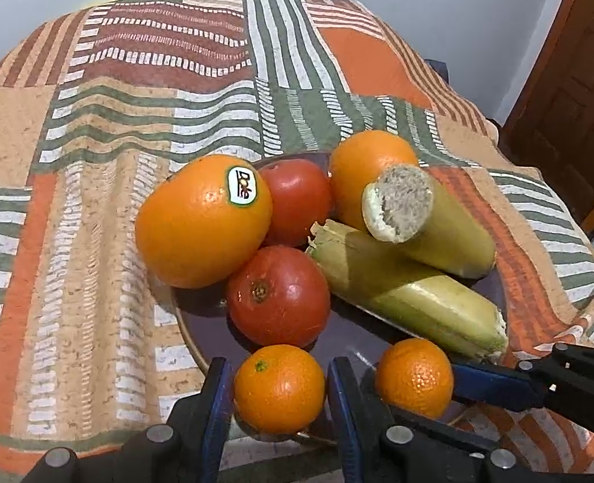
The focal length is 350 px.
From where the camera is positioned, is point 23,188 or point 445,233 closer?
point 445,233

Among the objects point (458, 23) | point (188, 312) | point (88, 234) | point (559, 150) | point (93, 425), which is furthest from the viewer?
point (559, 150)

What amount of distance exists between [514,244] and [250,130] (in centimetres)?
22.9

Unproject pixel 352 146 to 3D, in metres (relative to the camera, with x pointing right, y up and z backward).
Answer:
(0.030, 0.052, -0.186)

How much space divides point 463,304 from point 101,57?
0.360 metres

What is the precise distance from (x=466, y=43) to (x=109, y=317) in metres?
1.920

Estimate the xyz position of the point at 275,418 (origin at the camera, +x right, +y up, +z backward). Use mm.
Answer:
(-7, -59, -106)

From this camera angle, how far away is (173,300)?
6.25 inches

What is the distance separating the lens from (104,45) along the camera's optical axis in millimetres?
277

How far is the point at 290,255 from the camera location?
0.493 ft

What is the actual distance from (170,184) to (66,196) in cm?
13.1

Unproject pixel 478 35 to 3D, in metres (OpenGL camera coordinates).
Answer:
(0.931, 1.090, -1.400)

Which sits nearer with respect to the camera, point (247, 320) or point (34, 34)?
point (247, 320)

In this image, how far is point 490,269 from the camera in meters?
0.193

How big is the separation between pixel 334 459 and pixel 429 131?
0.362m

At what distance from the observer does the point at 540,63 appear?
149.6 cm

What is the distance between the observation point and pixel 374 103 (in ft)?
1.148

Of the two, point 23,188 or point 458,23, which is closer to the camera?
point 23,188

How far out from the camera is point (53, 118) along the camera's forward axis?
235 millimetres

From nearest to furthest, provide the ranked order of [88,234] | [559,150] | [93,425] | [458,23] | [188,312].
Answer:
[93,425]
[188,312]
[88,234]
[458,23]
[559,150]

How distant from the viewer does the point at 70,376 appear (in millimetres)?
134

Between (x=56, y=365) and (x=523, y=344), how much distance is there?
0.261m

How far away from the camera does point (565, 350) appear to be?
126mm
